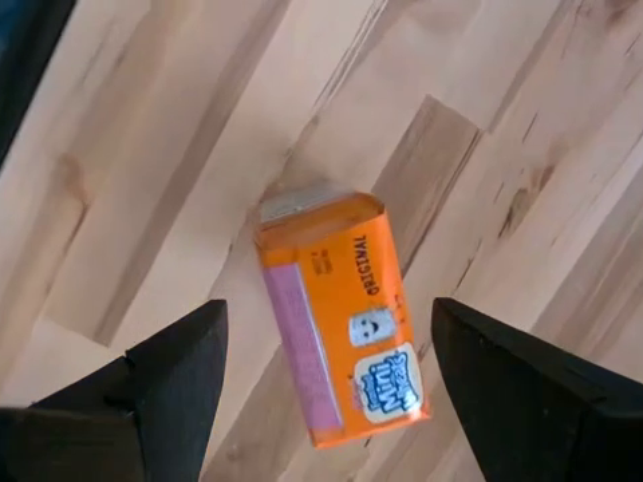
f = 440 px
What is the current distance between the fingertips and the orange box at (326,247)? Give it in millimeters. 22
